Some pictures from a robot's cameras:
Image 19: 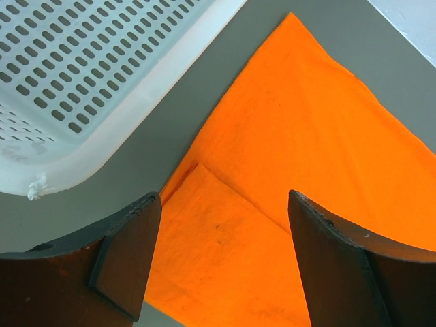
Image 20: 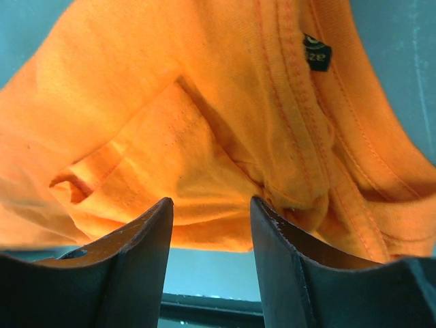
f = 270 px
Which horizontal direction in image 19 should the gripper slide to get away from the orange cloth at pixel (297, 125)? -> Left
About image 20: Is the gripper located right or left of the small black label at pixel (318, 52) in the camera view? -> Left
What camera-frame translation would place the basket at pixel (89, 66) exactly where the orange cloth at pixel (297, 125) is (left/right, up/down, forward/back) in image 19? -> 19.7 centimeters right, then 4.3 centimeters down, then 6.0 centimeters forward
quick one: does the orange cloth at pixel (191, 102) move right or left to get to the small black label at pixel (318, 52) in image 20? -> Right
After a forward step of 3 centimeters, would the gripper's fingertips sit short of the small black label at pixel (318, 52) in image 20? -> No
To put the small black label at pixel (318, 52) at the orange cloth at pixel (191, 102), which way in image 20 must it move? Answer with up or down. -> Down
